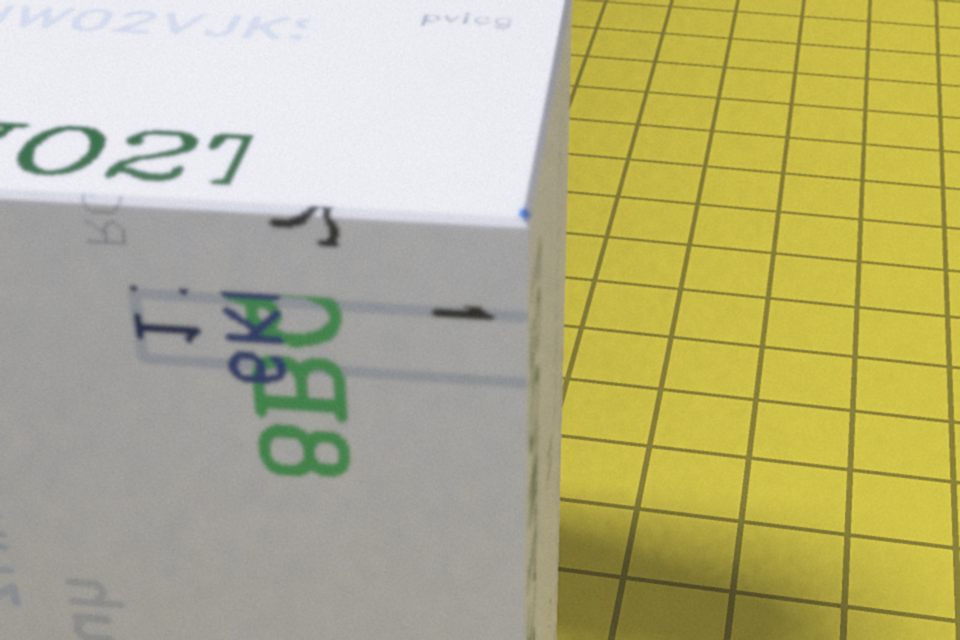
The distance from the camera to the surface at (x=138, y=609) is 0.215 m.
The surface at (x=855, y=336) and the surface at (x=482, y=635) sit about 0.335 m from each other.
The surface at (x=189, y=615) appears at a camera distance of 0.214 m.
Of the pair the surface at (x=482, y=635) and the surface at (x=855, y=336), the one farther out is the surface at (x=855, y=336).
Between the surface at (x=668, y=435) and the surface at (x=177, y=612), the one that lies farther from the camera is the surface at (x=668, y=435).
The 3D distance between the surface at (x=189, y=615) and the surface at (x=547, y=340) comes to 0.056 m.
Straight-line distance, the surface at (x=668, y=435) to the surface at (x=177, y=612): 0.284 m.
